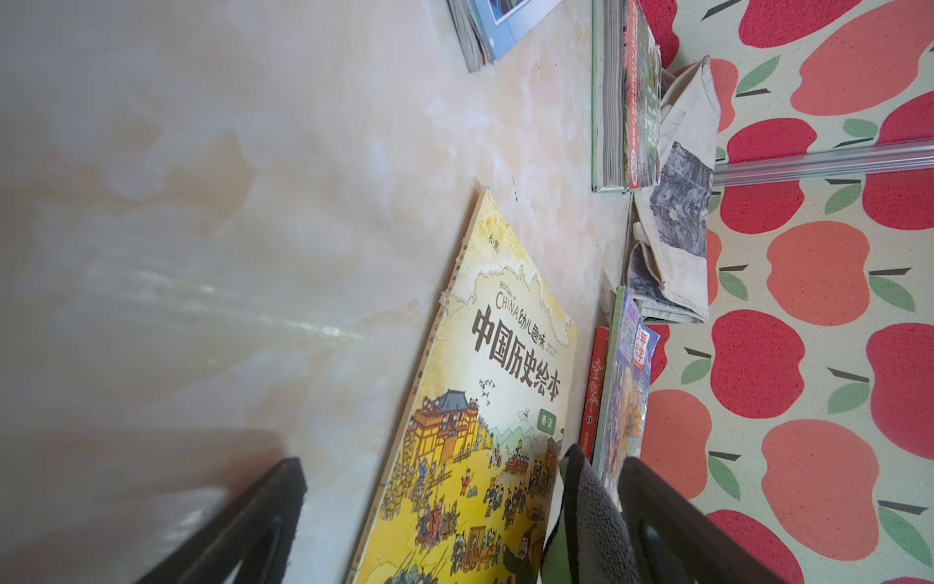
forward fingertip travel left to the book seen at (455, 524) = 3.1 centimeters
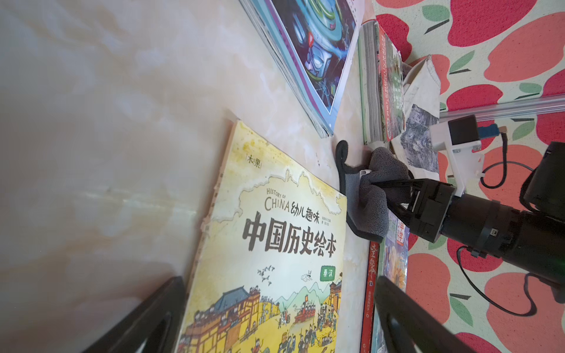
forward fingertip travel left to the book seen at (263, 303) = 2.2 centimeters
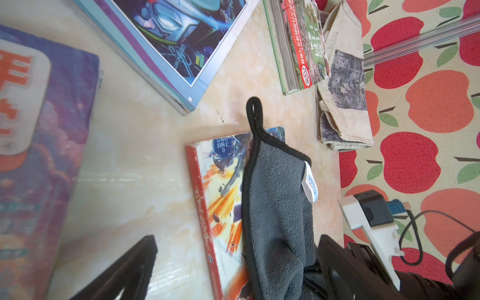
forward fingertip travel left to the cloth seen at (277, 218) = 7.4 centimeters
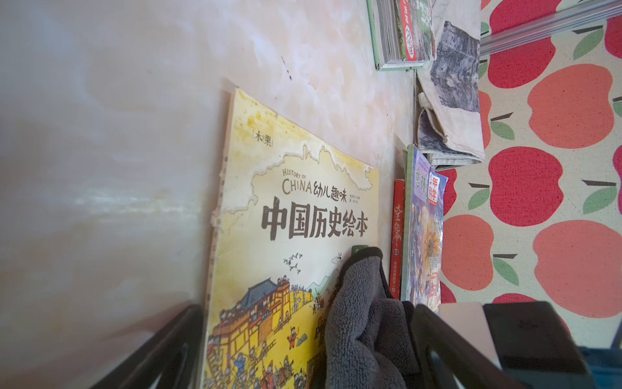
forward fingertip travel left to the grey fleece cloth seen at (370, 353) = 2.3 centimeters
